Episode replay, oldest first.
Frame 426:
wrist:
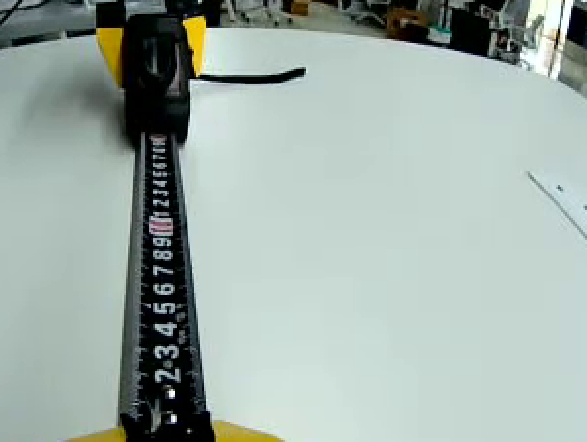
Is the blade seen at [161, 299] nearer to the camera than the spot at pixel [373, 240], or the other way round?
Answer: The blade seen at [161, 299]
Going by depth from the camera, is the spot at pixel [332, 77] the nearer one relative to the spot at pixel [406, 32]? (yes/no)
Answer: Yes
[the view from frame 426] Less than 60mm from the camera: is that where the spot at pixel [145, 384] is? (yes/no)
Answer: No
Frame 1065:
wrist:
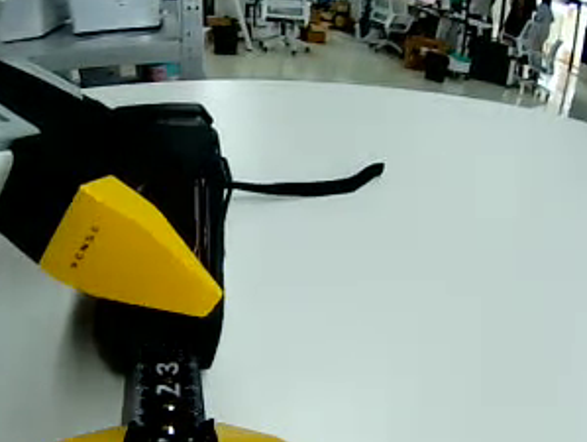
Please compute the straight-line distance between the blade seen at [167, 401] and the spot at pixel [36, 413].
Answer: ~56mm
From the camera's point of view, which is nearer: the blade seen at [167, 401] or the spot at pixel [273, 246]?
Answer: The blade seen at [167, 401]
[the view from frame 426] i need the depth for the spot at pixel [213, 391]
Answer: ~139mm
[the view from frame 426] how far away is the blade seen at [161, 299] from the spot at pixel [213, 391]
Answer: ~41mm
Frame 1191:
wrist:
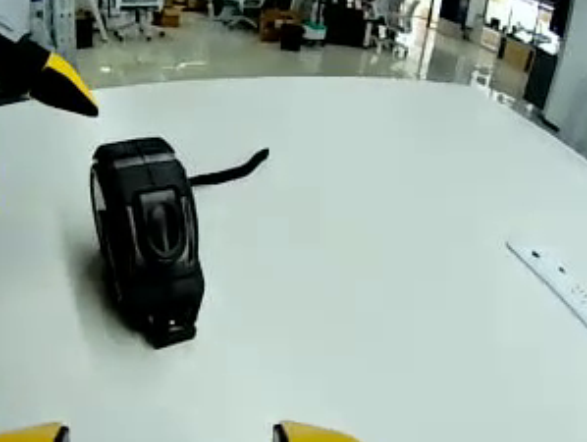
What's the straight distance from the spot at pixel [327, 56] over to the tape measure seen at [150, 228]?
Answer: ~4409mm
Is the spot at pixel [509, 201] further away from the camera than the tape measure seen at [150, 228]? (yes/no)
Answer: Yes
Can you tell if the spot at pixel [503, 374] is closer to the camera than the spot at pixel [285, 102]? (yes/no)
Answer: Yes
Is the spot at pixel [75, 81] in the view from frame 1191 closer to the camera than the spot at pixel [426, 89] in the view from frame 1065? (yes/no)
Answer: Yes
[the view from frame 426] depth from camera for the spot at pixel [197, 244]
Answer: ~199mm
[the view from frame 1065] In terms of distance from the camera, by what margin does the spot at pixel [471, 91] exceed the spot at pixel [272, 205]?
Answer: ~3588mm
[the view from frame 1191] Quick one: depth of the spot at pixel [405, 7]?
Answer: ~5239mm
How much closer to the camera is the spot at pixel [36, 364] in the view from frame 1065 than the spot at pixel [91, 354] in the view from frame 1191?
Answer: 50mm
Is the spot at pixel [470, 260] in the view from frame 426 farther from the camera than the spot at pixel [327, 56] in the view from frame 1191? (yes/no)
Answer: No
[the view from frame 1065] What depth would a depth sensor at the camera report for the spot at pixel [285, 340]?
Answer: ~172mm
